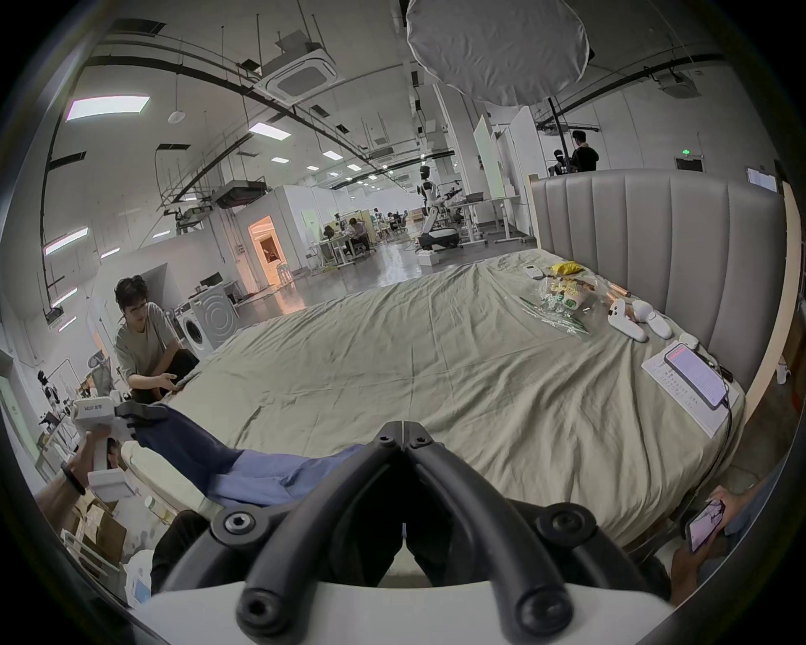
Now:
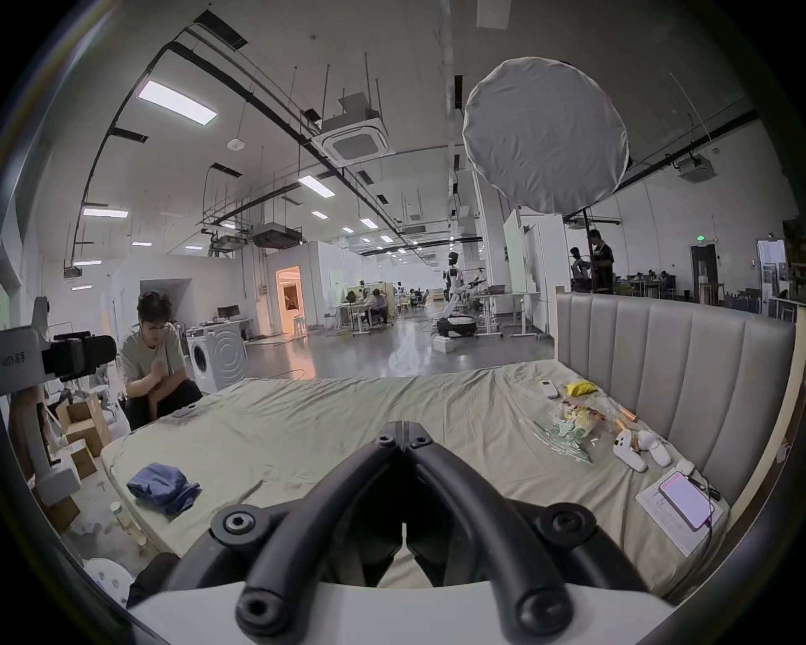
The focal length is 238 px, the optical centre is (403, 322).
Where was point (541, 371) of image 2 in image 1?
[525, 259]
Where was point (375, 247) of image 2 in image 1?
[344, 179]
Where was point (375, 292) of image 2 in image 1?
[352, 222]
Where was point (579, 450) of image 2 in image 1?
[572, 320]
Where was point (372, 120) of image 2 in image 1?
[314, 52]
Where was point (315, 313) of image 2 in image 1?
[296, 257]
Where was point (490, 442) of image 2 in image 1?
[478, 322]
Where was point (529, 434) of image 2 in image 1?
[517, 311]
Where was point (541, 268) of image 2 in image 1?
[518, 173]
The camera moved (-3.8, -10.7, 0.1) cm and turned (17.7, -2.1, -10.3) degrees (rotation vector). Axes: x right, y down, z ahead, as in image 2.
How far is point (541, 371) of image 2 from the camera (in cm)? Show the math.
Match in image 1: (525, 259)
Lens distortion: too large to triangulate
Depth by eye: about 97.2 cm
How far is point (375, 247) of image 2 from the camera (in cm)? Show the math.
Match in image 1: (344, 179)
Lens distortion: too large to triangulate
Depth by eye: about 796.3 cm
